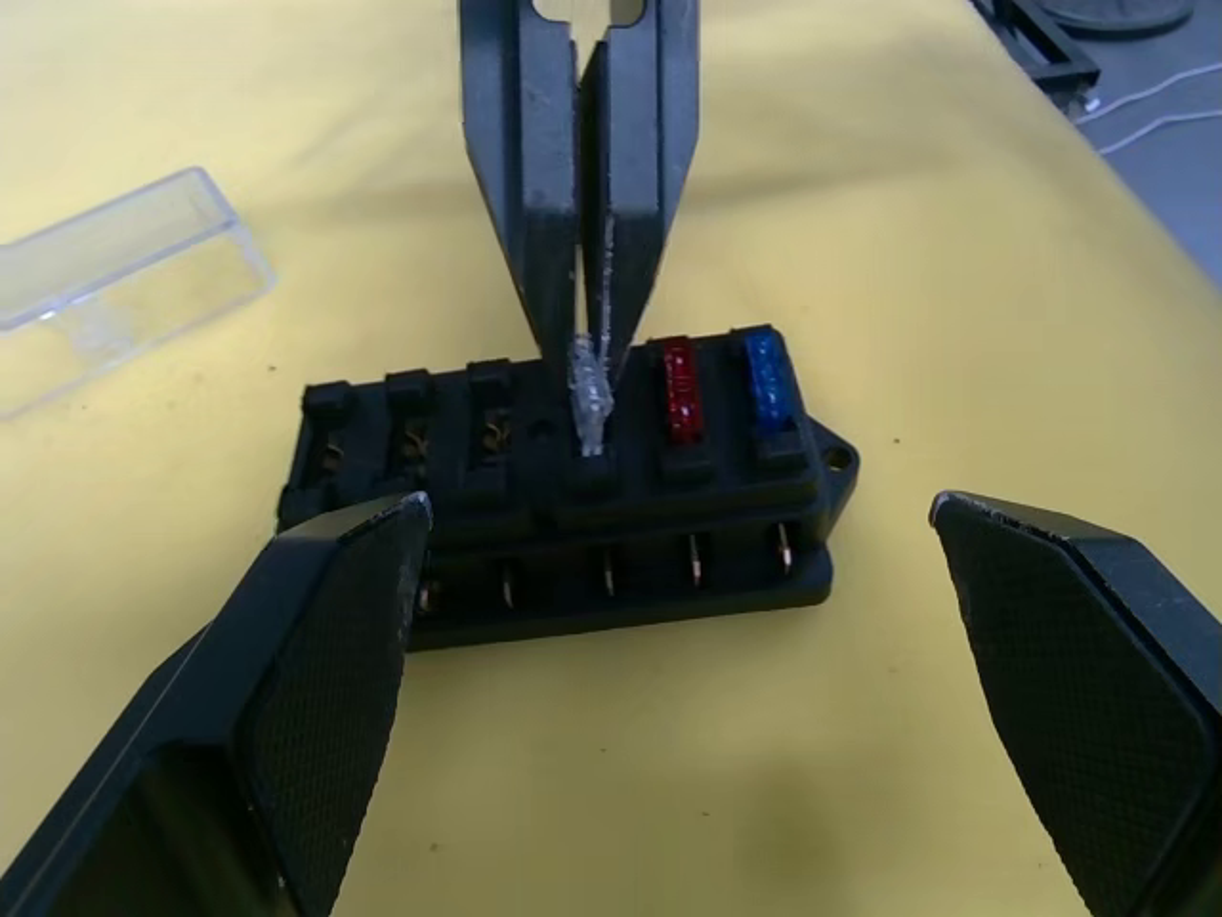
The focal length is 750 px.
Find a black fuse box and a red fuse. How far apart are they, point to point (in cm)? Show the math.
Black fuse box: at (707, 507), depth ≈ 12.5 cm
Red fuse: at (684, 415), depth ≈ 12.7 cm
Offset across the image ≈ 1.6 cm
Depth offset = 12.7 - 12.5 = 0.2 cm
Straight-line distance = sqrt(offset across the image^2 + depth offset^2) = sqrt(1.6^2 + 0.2^2) = 1.6 cm
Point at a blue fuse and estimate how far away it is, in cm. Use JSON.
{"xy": [766, 362], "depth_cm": 13.3}
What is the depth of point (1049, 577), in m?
0.076
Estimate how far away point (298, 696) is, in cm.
6.4
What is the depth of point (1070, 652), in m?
0.073
